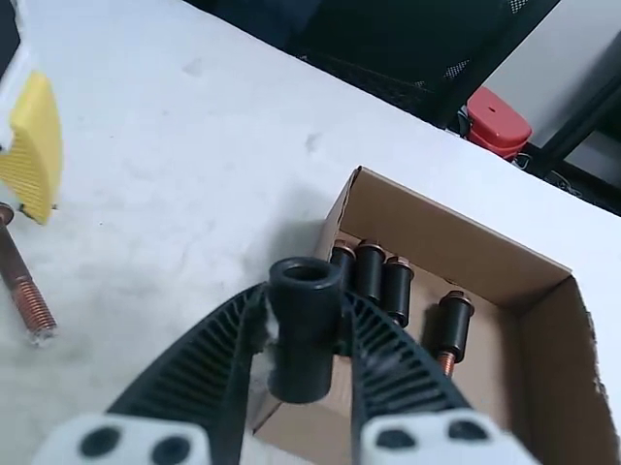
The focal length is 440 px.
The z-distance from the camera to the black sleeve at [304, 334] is 11.9 centimeters.
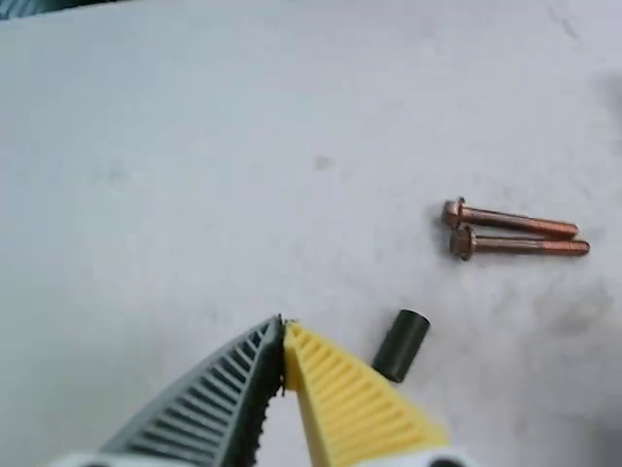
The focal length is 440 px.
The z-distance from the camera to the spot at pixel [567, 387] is 21.8 centimeters.
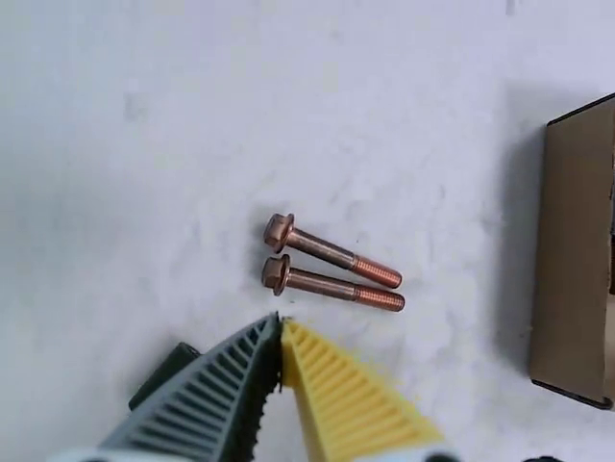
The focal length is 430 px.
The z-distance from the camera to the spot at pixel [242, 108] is 22.3 centimeters.
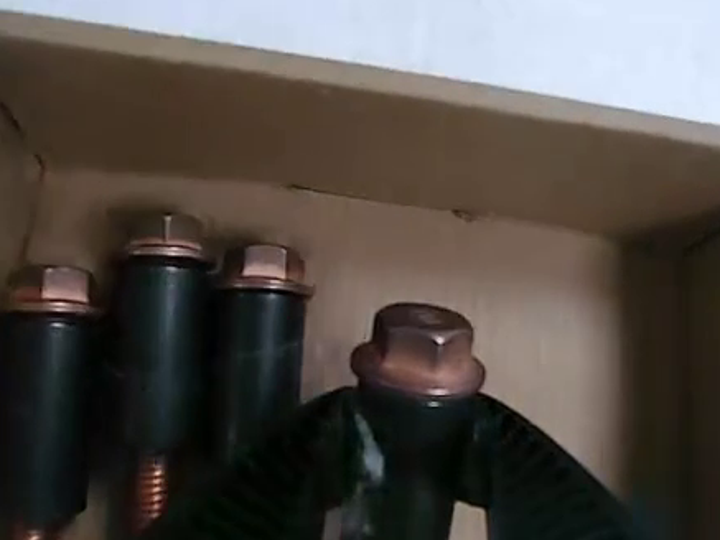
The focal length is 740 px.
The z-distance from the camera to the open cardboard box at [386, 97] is 13.4 centimeters.
